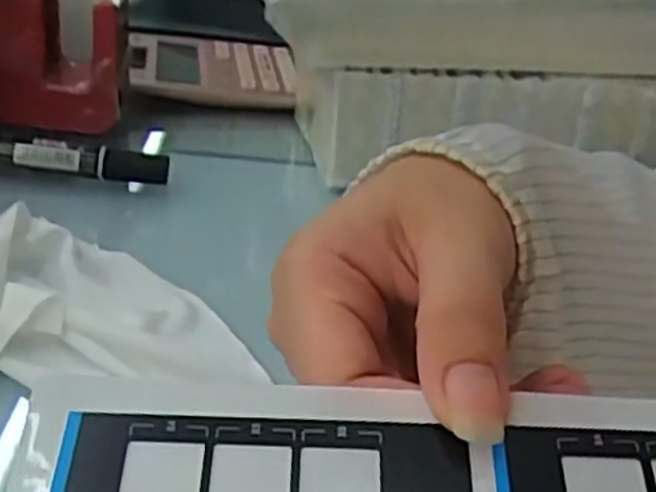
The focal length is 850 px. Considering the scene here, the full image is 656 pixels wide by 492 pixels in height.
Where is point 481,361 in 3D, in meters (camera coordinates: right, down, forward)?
(0.034, 0.026, 0.192)

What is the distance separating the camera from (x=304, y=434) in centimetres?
19.1

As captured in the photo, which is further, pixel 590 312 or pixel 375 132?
pixel 375 132

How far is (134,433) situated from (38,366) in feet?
0.436

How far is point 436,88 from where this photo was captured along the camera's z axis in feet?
1.516

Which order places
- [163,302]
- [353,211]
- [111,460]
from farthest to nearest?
1. [163,302]
2. [353,211]
3. [111,460]

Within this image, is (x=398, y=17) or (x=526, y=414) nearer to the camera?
(x=526, y=414)

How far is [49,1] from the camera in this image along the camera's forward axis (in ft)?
1.660

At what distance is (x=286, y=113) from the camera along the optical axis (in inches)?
22.53

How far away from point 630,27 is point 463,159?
0.919 ft

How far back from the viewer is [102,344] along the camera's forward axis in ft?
1.030

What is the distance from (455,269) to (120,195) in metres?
0.292

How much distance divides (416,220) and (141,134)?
0.365m

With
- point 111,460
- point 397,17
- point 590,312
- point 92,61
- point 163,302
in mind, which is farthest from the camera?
point 92,61

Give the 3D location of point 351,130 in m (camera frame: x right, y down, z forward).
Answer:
(0.012, -0.061, 0.452)

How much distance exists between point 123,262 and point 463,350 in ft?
0.689

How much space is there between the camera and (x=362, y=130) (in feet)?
1.474

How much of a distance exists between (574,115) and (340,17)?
144mm

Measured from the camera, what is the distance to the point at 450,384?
190 mm

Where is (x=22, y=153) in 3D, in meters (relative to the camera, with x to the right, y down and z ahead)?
(-0.160, -0.048, 0.441)

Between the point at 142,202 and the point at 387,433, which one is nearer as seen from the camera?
the point at 387,433

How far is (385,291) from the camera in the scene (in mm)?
225

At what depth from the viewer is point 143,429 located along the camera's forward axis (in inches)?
7.53
